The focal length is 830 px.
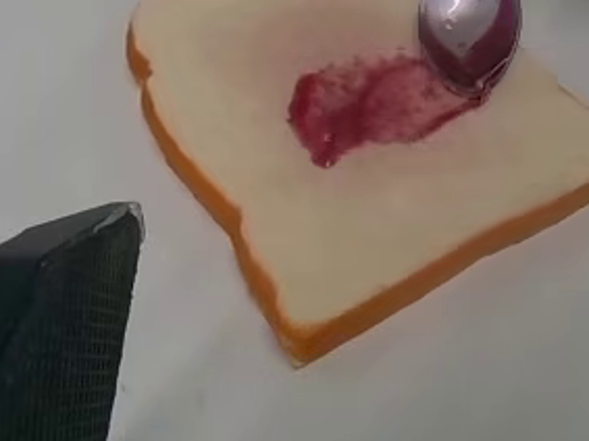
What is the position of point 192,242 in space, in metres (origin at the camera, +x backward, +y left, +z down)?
(-0.210, 0.025, 0.005)

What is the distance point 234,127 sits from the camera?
22.0 cm

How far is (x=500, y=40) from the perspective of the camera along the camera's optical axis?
0.217m

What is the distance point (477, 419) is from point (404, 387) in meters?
0.017

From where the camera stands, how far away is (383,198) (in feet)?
0.668

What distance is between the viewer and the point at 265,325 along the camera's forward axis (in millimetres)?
194

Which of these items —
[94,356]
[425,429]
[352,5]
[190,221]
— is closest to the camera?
[94,356]

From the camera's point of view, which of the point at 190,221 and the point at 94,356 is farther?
the point at 190,221

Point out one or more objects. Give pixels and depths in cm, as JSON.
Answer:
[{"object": "spoon", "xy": [469, 9], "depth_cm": 21.5}]

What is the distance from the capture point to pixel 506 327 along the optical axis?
0.191m

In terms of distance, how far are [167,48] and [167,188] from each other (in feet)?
0.149

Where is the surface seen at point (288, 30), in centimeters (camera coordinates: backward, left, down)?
(-24.3, 0.2, -5.7)

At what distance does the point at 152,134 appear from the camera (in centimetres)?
23.2

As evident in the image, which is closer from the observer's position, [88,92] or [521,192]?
[521,192]

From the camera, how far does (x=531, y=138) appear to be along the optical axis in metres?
0.215

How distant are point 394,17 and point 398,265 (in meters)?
0.091

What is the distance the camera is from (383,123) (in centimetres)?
21.9
